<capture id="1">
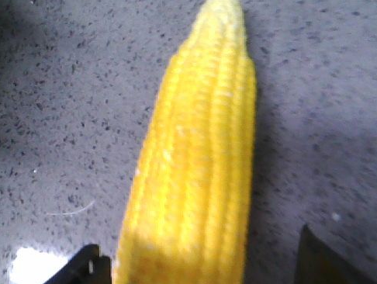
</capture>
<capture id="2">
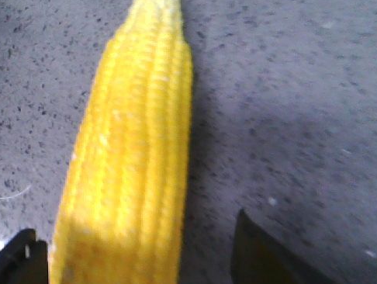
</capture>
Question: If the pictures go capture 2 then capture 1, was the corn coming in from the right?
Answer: no

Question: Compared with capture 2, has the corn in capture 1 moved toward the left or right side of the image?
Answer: right

